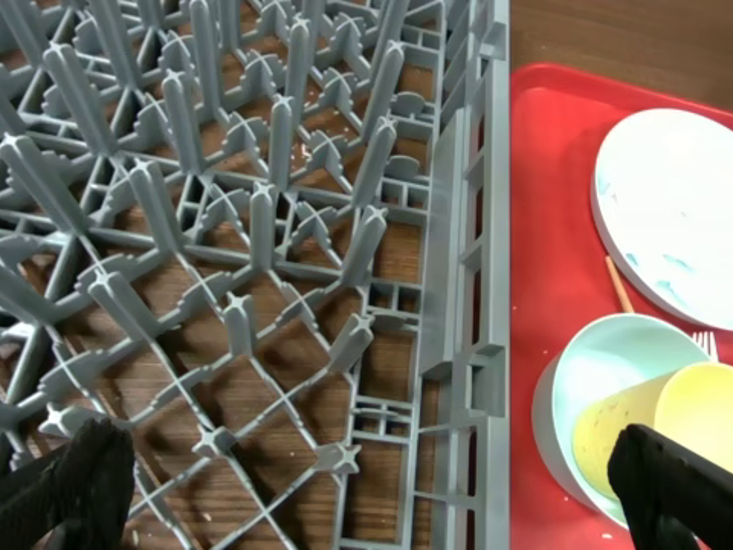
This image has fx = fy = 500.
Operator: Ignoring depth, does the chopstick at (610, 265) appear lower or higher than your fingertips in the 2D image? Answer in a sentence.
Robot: In the 2D image, the chopstick at (610, 265) appears higher than the fingertips.
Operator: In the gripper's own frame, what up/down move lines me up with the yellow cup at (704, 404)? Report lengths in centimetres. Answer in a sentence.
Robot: The TCP, moving up or down in the end effector's frame to center on the yellow cup at (704, 404), needs to go 8.9 cm down.
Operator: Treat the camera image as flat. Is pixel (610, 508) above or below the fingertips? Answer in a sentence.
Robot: Pixel (610, 508) appears below the fingertips in the camera image.
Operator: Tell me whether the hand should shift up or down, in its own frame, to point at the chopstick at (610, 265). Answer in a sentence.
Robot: In gripper coordinates, pointing straight at the chopstick at (610, 265) requires the gripper to move down.
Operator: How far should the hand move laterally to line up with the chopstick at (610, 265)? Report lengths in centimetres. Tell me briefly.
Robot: Looks like 16.7 cm to the right.
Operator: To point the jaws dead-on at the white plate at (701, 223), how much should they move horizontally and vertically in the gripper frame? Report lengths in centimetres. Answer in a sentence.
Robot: Go 25.5 cm to the right and 6.0 cm down.
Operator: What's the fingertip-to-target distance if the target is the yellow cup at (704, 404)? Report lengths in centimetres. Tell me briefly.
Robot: About 21.9 cm from the yellow cup at (704, 404).
